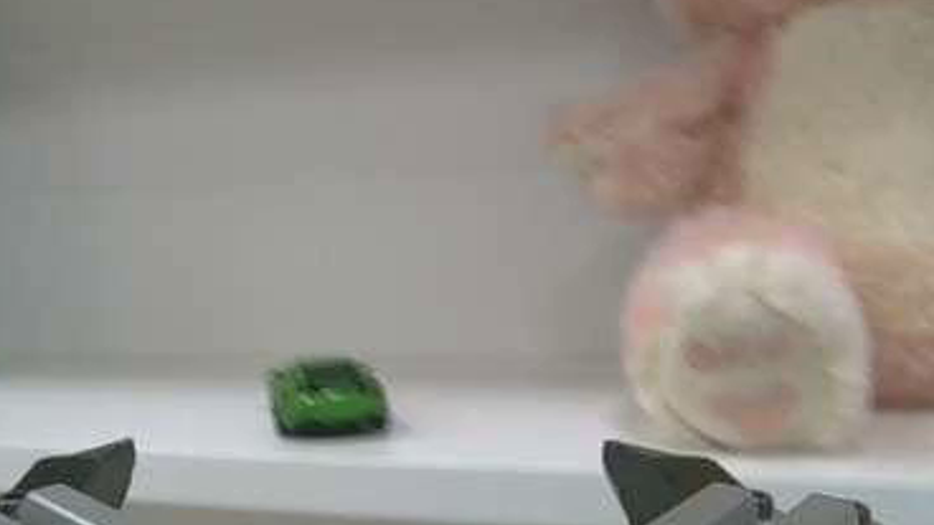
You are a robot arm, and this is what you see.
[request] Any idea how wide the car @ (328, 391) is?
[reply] ~4.4cm.
